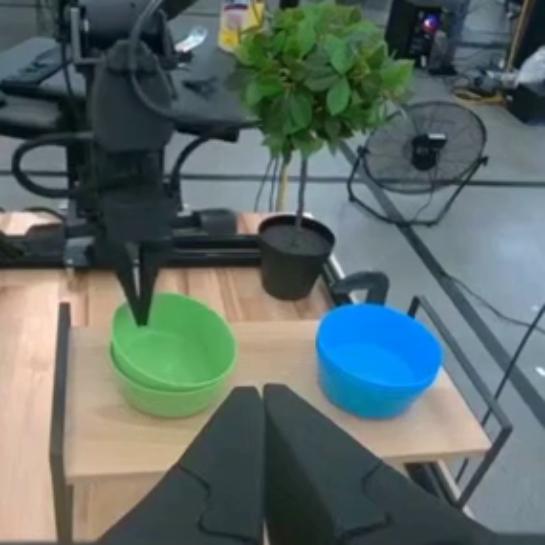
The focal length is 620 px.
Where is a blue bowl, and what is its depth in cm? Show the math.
Pixel: (375, 347)
Edges: (318, 361), (442, 361)
Size in the image = 442 − 318 = 124 px
Physical size ≈ 11.5 cm
Depth = focal length × physical size / size in the image = 620 × 11.5 / 124 = 57.5 cm
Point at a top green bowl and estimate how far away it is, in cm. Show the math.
Pixel: (176, 352)
Edges: (111, 342), (234, 342)
Size in the image = 234 − 111 = 123 px
Physical size ≈ 11.7 cm
Depth = focal length × physical size / size in the image = 620 × 11.7 / 123 = 59.0 cm
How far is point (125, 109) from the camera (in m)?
0.44
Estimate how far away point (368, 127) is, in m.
0.76
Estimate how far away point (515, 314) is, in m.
2.40
